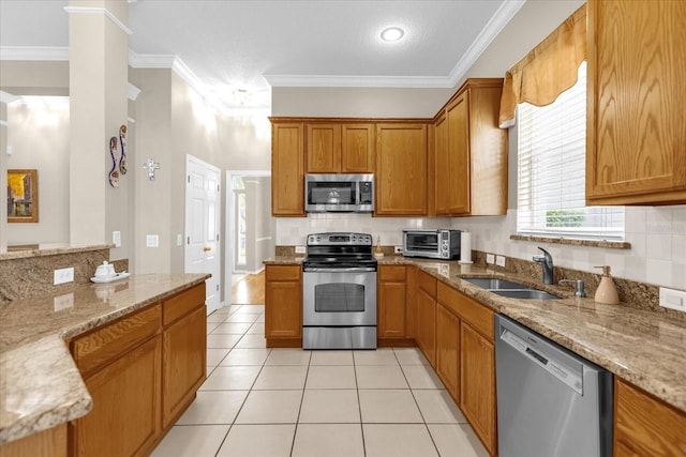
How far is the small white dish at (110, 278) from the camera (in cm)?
206.6
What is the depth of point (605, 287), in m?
1.57
